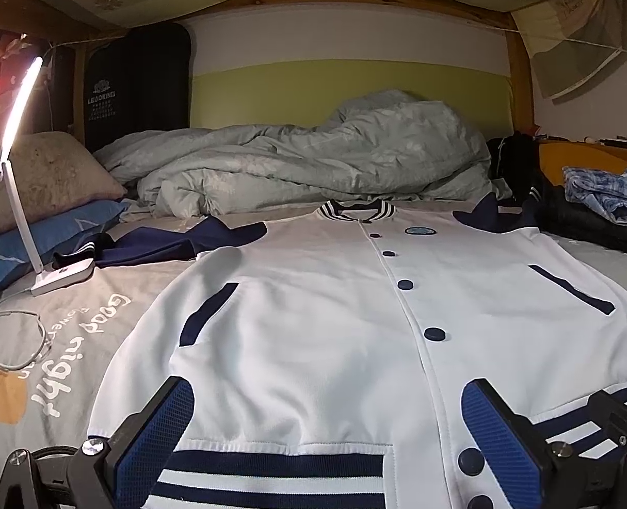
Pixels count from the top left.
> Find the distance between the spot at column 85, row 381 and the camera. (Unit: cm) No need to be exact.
20 cm
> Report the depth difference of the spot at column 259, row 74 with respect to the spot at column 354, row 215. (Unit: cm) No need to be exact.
39 cm
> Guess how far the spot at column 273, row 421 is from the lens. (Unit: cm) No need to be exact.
17 cm
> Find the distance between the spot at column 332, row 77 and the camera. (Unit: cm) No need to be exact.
114 cm
